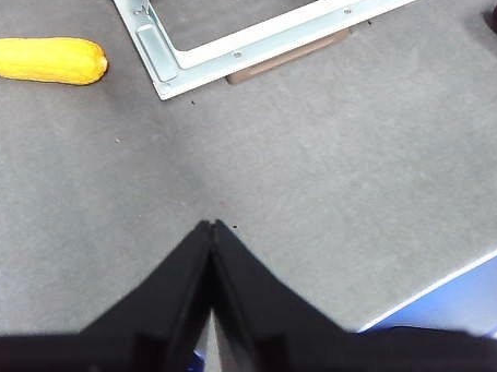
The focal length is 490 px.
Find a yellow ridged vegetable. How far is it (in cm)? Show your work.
Position in the image: (67, 60)
Edge pixels: (39, 80), (42, 38)
Size in the image = sqrt((42 - 39)^2 + (80 - 38)^2) = 42 px
Physical size ≈ 4.1 cm
Depth = focal length * physical size / size in the image = 490 * 4.1 / 42 = 47.8 cm
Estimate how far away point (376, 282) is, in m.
0.43
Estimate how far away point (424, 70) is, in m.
0.52
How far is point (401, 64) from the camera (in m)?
0.52
